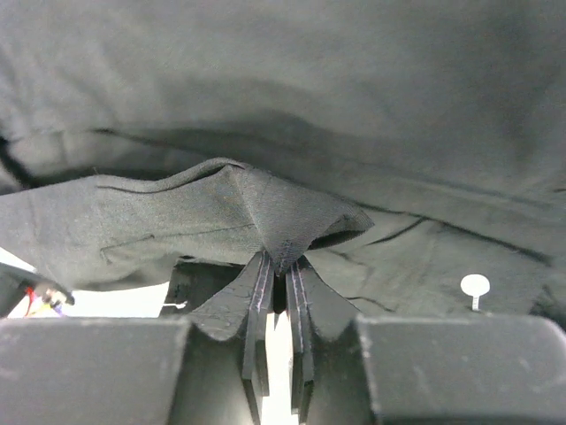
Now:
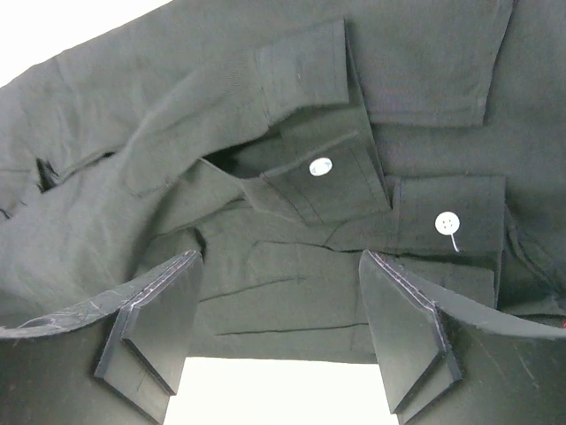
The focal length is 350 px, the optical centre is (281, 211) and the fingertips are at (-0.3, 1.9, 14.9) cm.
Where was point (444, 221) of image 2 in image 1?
[472, 282]
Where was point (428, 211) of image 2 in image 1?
[460, 267]
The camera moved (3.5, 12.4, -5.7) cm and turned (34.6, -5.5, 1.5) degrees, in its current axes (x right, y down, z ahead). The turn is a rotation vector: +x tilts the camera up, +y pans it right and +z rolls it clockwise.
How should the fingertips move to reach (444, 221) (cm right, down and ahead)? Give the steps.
Same point in image 1: (472, 282)
Lens distortion: small
Without the rotation = (472, 282) rotated by (-34.6, 5.5, -1.5) degrees = (621, 585)
Parallax in y = 585 - 221 = 364 px
Pixels from centre = 585 - 211 = 374 px
Depth = (focal length · move down - pixels from centre · move ahead) / parallax = (350 · 12.4 - 374 · (-5.7)) / 364 = (4340 - (-2131.8)) / 364 = 6471.8 / 364 = 17.8 cm
Right of the camera = (x - centre x) · depth / focal length = (444 - 281) · 17.8 / 350 = 8.3 cm
Down from the camera = (y - centre y) · depth / focal length = (221 - 211) · 17.8 / 350 = 0.5 cm
Offset = (right, down, depth) - fingertips = (8.3, 0.5, 17.8) - (-0.3, 1.9, 14.9) = (8.6, -1.4, 2.9) cm
Between the fingers? no
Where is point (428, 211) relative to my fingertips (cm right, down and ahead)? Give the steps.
Same point in image 1: (460, 267)
Lens distortion: small
Without the rotation = (460, 267) rotated by (-34.6, 5.5, -1.5) degrees = (590, 553)
Parallax in y = 553 - 211 = 342 px
Pixels from centre = 553 - 211 = 342 px
Depth = (focal length · move down - pixels from centre · move ahead) / parallax = (350 · 12.4 - 342 · (-5.7)) / 342 = (4340 - (-1949.4)) / 342 = 6289.4 / 342 = 18.4 cm
Right of the camera = (x - centre x) · depth / focal length = (428 - 281) · 18.4 / 350 = 7.7 cm
Down from the camera = (y - centre y) · depth / focal length = (211 - 211) · 18.4 / 350 = 0.0 cm
Offset = (right, down, depth) - fingertips = (7.7, 0.0, 18.4) - (-0.3, 1.9, 14.9) = (8.0, -1.9, 3.5) cm
Between the fingers? no
